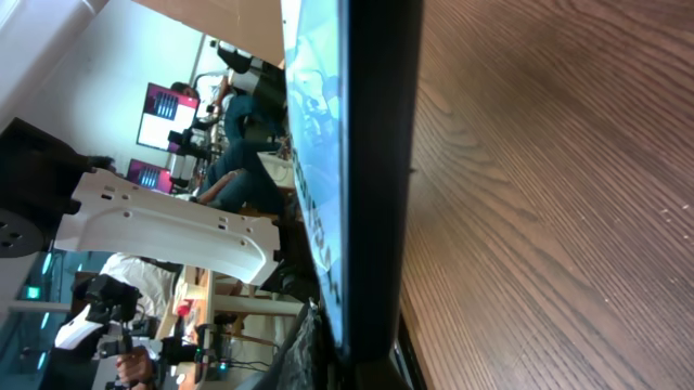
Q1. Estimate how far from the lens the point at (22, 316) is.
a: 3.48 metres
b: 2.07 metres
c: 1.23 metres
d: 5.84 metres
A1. a

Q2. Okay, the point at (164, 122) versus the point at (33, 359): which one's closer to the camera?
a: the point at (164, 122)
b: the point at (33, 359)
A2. a

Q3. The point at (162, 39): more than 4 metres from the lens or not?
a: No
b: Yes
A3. a

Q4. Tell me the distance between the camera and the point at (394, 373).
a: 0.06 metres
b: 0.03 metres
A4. a

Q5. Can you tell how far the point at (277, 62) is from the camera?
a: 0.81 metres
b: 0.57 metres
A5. a

